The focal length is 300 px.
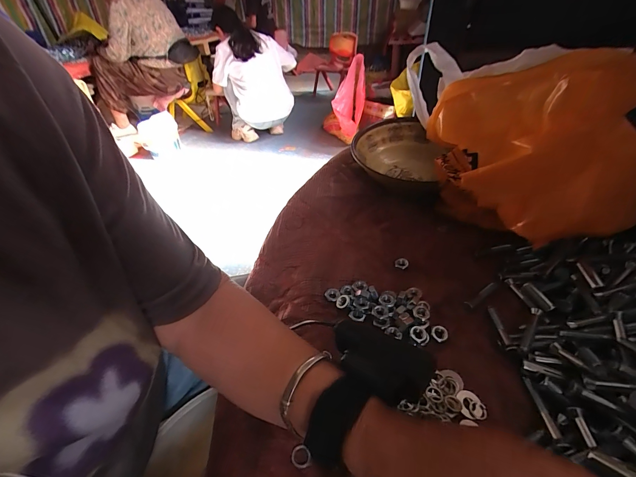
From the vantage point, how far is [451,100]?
0.30m

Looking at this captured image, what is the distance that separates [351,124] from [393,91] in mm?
252

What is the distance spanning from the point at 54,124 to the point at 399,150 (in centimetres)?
47.3

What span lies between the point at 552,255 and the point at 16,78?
1.596 ft

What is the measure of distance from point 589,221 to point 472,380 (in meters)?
0.18

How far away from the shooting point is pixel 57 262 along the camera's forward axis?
177 millimetres

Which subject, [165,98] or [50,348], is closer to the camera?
[50,348]

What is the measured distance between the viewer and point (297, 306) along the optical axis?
341mm

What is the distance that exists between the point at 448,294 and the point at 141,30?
2248 mm

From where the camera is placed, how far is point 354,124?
158.2 cm

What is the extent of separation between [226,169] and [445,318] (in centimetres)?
192.3

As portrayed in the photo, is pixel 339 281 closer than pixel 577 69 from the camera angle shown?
No

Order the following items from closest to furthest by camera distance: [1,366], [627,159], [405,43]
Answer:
[1,366] < [627,159] < [405,43]

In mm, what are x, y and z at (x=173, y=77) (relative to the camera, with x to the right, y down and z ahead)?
(-936, -1044, 1952)

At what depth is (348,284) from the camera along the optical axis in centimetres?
34.2

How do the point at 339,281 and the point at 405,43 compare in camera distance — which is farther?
the point at 405,43

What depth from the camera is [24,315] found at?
0.17 m

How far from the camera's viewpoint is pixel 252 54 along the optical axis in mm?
1727

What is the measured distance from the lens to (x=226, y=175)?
2.02m

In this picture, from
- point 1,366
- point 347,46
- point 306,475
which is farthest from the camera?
point 347,46

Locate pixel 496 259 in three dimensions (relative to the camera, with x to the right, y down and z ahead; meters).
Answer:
(0.217, 0.025, 0.366)

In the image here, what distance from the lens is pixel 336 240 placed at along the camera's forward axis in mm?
398

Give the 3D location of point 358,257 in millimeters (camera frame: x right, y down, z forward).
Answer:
(51, 24, 375)
